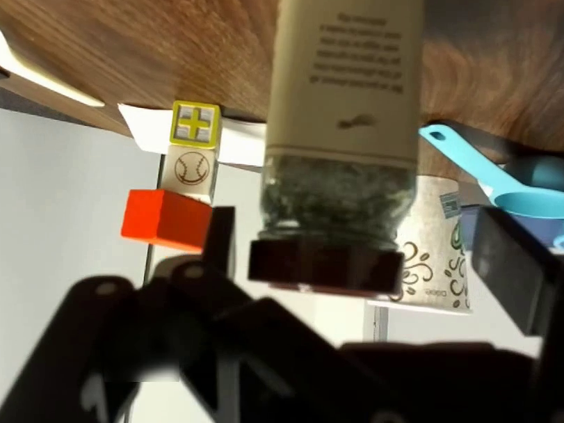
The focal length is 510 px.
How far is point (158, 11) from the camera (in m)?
0.22
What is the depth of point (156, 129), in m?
0.39
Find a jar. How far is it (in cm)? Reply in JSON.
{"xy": [344, 101], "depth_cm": 13.7}
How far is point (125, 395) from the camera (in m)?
0.11
